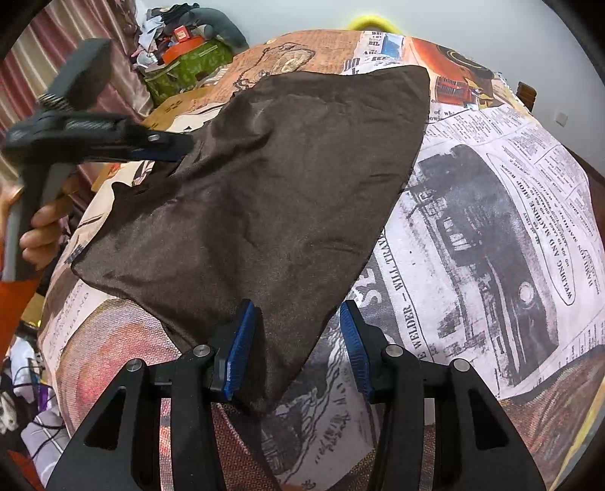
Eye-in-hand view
(1) Point column 321, row 324 and point column 301, row 431: distance (m)? Reply in plain English.
Solution: The distance is about 0.056 m.
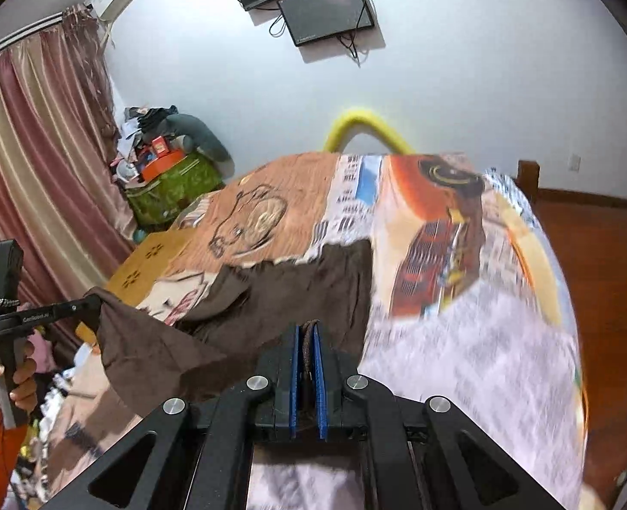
(2) Point column 256, row 462 and point column 473, row 161: distance (m)? Reply in plain English.
Solution: The distance is about 1.488 m.
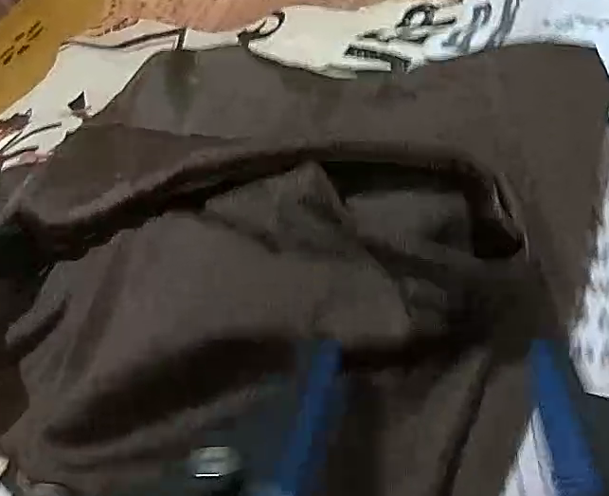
(3) Point column 337, row 275 and point column 327, row 285: distance (m)? Reply in plain English.
Solution: The distance is about 0.003 m.
